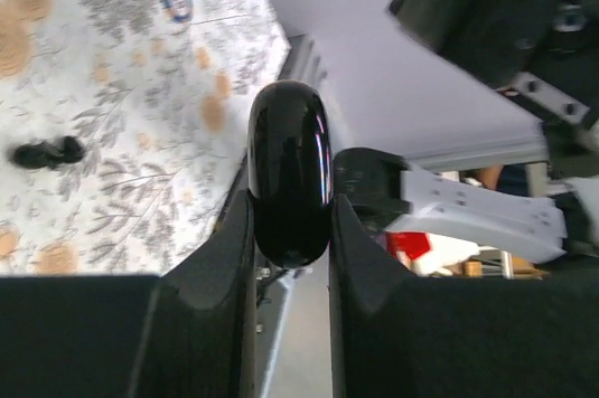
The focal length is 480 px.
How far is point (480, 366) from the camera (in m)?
0.037
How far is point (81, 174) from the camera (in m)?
0.321
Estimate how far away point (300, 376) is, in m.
0.551
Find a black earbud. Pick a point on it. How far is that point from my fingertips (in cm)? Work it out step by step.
Where the fingertips would meet: at (299, 198), depth: about 14.9 cm
Black earbud: at (33, 155), depth: about 28.1 cm
Ahead = object depth - fingertip depth = 28.1 - 14.9 = 13.2 cm
Right of the fingertips: about -15.9 cm
Down from the fingertips: about -0.8 cm
Total distance = sqrt(ahead^2 + right^2 + down^2) = sqrt(13.2^2 + (-15.9)^2 + (-0.8)^2) = 20.7 cm
